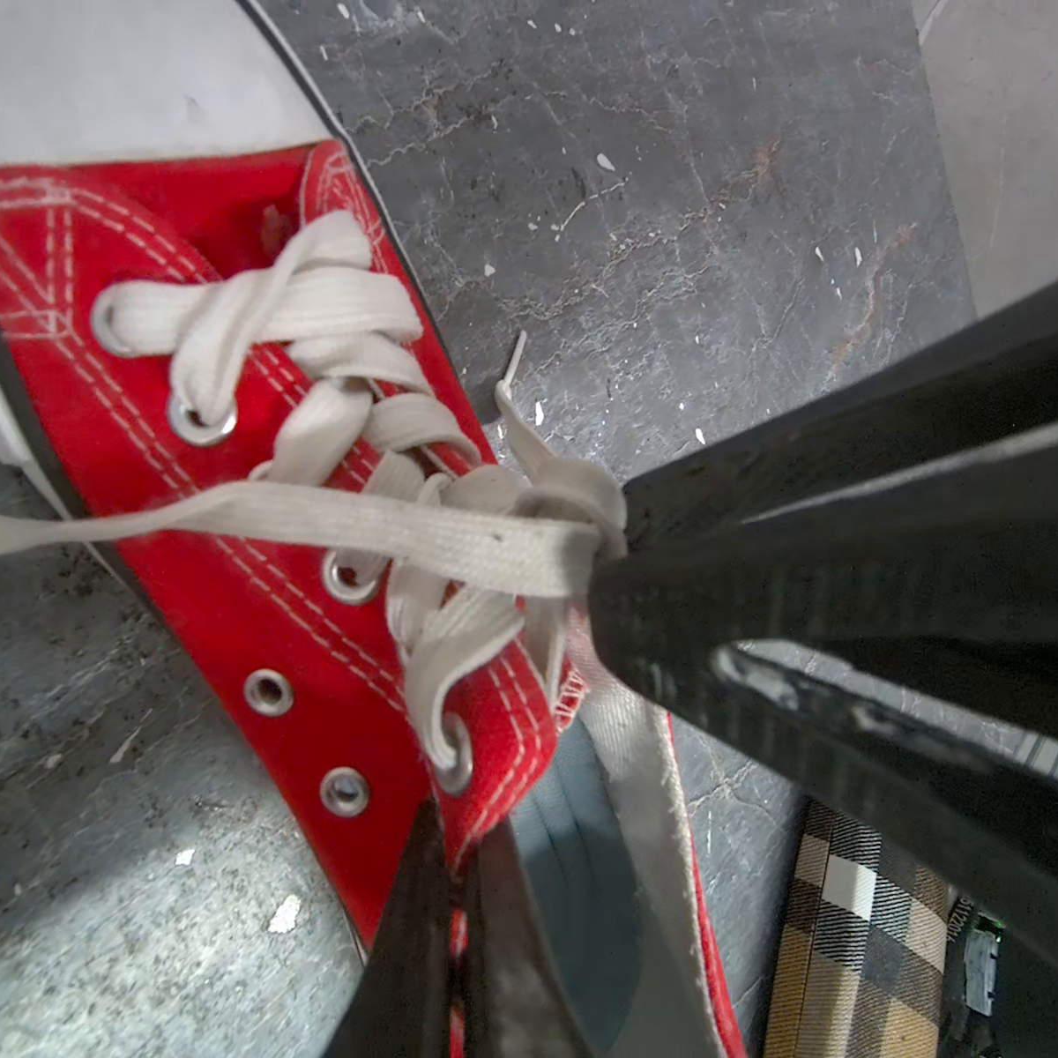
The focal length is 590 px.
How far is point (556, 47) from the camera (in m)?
0.212
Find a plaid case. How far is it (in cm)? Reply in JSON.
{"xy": [860, 967], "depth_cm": 21.0}
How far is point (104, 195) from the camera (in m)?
0.087
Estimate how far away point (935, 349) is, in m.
0.069
